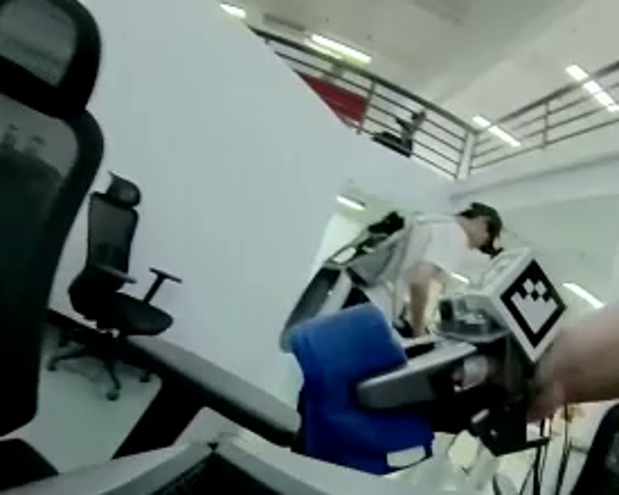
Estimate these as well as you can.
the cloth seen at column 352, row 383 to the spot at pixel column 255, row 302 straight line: 2.09 metres
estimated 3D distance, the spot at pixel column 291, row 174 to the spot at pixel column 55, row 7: 2.06 metres
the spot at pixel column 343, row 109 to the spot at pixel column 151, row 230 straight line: 2.98 metres
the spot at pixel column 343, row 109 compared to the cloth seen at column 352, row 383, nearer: the cloth seen at column 352, row 383
